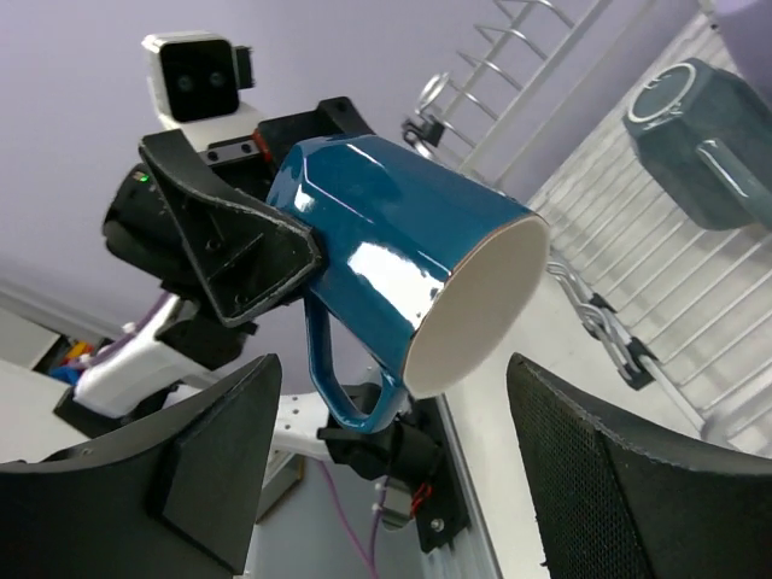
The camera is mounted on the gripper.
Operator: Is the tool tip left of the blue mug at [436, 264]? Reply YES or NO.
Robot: YES
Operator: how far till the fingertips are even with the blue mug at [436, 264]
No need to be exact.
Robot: About 2 cm, forward only.
